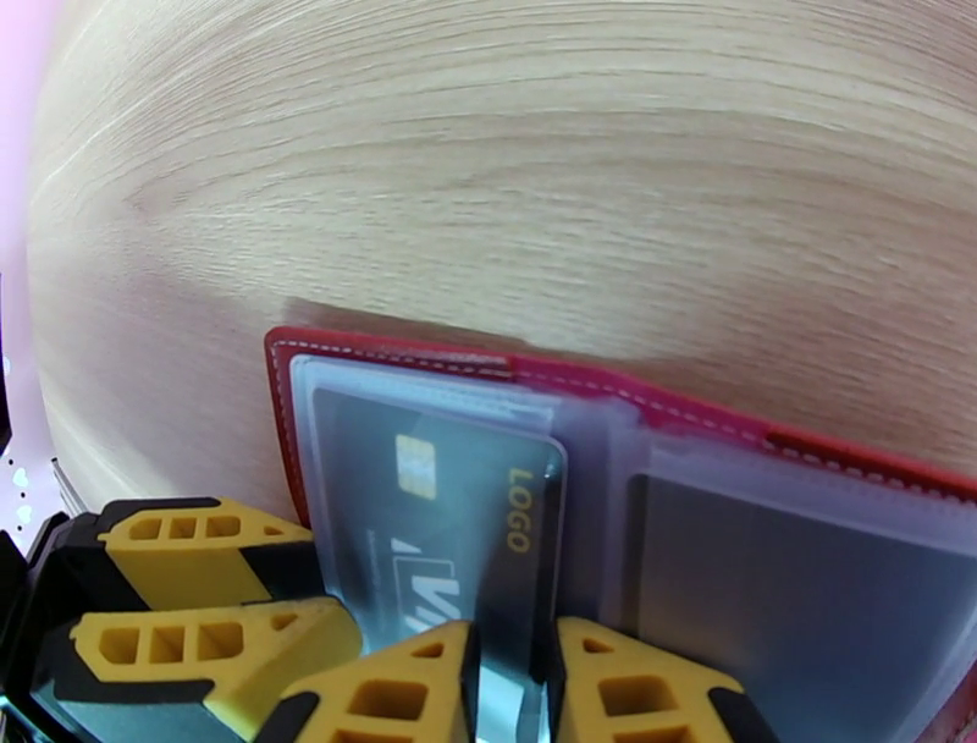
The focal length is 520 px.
* **the dark credit card at (445, 513) L/R of the gripper:** left
* **gripper line to the dark credit card at (445, 513), vertical (wrist cam):** 2.2cm up
* **gripper approach offset of the dark credit card at (445, 513):** 1.3cm
